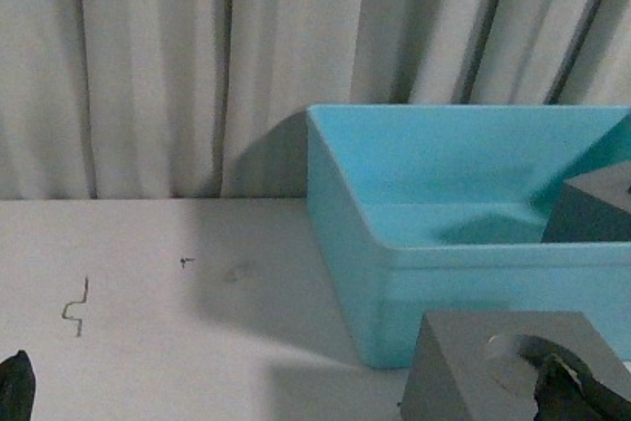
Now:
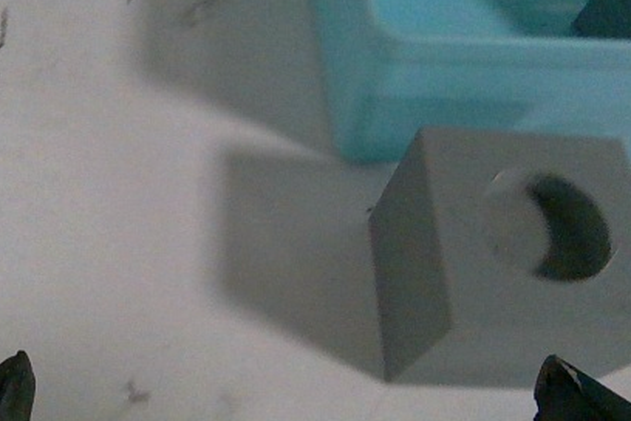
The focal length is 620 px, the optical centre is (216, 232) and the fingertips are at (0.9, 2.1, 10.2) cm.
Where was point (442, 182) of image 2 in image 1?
[450, 344]
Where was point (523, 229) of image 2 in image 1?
[525, 382]
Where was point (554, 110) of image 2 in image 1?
[528, 304]
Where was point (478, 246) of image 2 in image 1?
[491, 385]
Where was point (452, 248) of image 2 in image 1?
[468, 388]
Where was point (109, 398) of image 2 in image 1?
out of view
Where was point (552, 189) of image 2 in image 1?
[539, 348]
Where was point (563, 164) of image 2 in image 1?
[542, 329]
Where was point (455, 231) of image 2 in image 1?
[468, 377]
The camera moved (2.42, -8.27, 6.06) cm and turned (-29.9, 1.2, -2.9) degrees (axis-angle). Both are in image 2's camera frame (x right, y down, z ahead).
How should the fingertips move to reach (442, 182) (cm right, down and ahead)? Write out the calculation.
In image 1: (450, 344)
Lens distortion: small
Without the rotation = (450, 344) rotated by (29.9, -1.2, 2.9) degrees = (446, 23)
Disparity in y = 23 - 182 = -159 px
Pixels from centre = 23 - 232 = -209 px
Depth = (focal length × move down - pixels from centre × move ahead) / disparity = (620 × (-8.27) - (-209) × 6.06) / (-159) = (-5127.4 - (-1266.54)) / (-159) = -3860.86 / (-159) = 24.3 cm
Right of the camera = (x - centre x) × depth / focal length = (442 - 216) × 24.3 / 620 = 8.9 cm
Down from the camera = (y - centre y) × depth / focal length = (182 - 232) × 24.3 / 620 = -2.0 cm
From the fingertips = (right, down, depth) - fingertips = (8.9, -2.0, 24.3) - (0.9, 2.1, 10.2) = (8.0, -4.1, 14.1) cm
Between the fingers? no
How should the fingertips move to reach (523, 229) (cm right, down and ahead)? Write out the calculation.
In image 1: (525, 382)
Lens distortion: small
Without the rotation = (525, 382) rotated by (29.9, -1.2, 2.9) degrees = (511, 66)
Disparity in y = 66 - 229 = -163 px
Pixels from centre = 66 - 232 = -166 px
Depth = (focal length × move down - pixels from centre × move ahead) / disparity = (620 × (-8.27) - (-166) × 6.06) / (-163) = (-5127.4 - (-1005.96)) / (-163) = -4121.44 / (-163) = 25.3 cm
Right of the camera ≈ 12.7 cm
Down from the camera ≈ -0.1 cm
From the fingertips = (right, down, depth) - fingertips = (12.7, -0.1, 25.3) - (0.9, 2.1, 10.2) = (11.8, -2.2, 15.1) cm
Between the fingers? no
